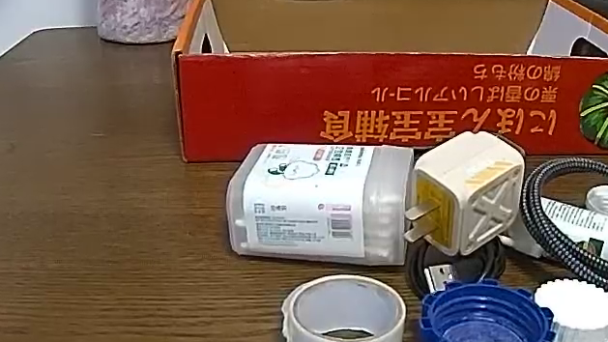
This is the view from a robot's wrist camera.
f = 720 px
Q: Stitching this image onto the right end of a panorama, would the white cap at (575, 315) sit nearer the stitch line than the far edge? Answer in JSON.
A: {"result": "no"}
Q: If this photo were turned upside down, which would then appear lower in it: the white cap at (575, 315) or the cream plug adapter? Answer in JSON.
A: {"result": "the cream plug adapter"}
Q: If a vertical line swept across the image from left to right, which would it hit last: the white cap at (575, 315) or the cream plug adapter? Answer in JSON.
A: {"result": "the white cap"}
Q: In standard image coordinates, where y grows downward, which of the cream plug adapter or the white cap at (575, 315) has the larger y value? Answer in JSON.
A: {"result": "the white cap"}
